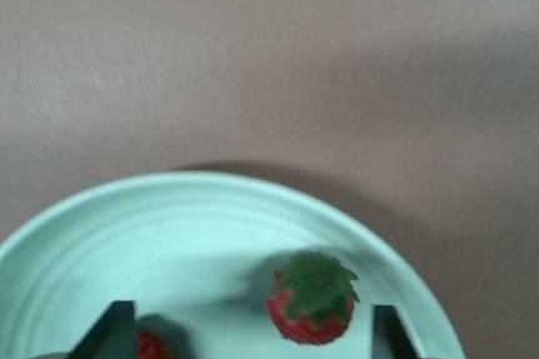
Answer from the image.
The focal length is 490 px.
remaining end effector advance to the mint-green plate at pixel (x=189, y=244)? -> 0.025 m
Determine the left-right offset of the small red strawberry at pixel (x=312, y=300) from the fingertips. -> right 0.020 m
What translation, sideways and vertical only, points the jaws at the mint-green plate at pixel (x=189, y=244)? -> left 0.026 m; up 0.026 m
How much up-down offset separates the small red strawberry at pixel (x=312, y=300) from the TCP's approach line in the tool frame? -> up 0.013 m
